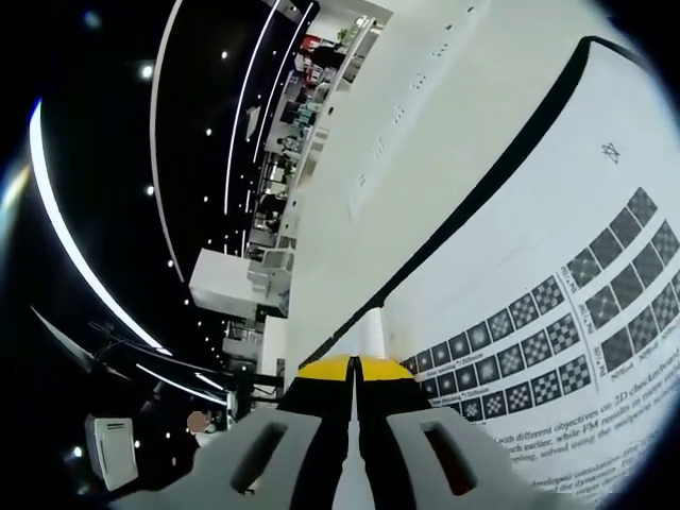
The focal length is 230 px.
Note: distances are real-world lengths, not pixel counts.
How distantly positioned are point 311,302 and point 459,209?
11.70 inches

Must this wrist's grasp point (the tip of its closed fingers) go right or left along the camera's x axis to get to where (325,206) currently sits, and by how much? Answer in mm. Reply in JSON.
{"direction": "left", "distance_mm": 49}

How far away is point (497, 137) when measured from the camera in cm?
7.7

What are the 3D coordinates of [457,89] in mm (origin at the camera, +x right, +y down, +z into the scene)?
(74, -116, 106)

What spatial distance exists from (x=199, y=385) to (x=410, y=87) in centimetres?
65.4

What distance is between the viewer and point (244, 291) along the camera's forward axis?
12.946ft

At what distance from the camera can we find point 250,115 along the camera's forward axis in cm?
445.7

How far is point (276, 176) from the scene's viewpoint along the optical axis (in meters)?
5.18

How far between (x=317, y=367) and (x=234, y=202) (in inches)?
231.42

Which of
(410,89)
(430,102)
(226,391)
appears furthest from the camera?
(226,391)

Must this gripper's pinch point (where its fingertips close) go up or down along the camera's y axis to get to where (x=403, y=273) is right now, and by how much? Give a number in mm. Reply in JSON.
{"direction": "up", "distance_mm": 53}

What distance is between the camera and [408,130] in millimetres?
166

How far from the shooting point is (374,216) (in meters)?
0.20

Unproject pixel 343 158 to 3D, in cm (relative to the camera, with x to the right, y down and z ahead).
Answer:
(-0.9, -18.1, 37.3)

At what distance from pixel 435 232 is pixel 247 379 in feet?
1.98

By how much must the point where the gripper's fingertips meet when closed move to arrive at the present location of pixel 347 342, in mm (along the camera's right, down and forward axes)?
(-5, 7, 53)

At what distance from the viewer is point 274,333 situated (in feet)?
6.00

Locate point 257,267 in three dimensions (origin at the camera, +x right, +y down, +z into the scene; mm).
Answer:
(-1533, 123, 3550)

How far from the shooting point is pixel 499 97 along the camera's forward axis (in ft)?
0.24

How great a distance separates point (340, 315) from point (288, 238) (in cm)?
298.7

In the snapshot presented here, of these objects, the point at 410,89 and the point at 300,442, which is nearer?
the point at 300,442

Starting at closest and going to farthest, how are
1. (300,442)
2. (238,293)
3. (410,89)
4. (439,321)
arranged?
1. (300,442)
2. (439,321)
3. (410,89)
4. (238,293)

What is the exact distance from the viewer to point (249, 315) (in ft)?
14.03

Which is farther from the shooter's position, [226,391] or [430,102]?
[226,391]

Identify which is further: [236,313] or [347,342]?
[236,313]

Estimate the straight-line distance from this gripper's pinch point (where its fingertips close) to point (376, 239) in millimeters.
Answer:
99
